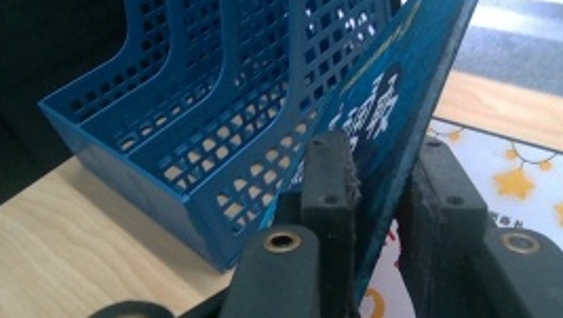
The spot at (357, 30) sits 0.389m from the camera.
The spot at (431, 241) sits 0.076m from the camera.
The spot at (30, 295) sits 0.419m from the camera.
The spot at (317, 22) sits 0.354m from the camera.
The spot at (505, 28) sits 1.646m from the camera.
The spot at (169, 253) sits 0.414m from the camera.
